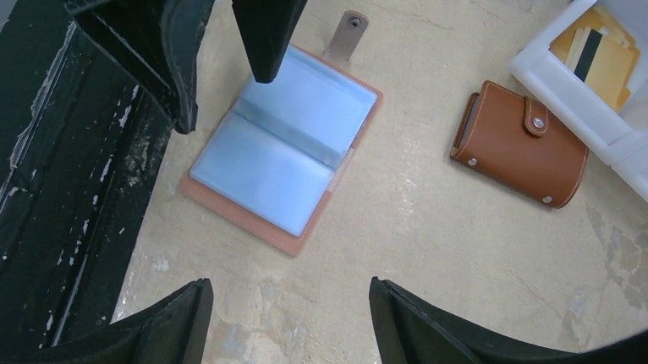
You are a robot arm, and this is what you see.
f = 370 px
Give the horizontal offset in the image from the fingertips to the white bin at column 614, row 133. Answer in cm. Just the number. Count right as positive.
26.2

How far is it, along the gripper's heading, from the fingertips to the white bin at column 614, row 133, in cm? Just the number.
17.0

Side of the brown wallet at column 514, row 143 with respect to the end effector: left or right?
right

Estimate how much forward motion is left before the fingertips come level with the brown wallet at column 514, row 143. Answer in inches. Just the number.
6.9

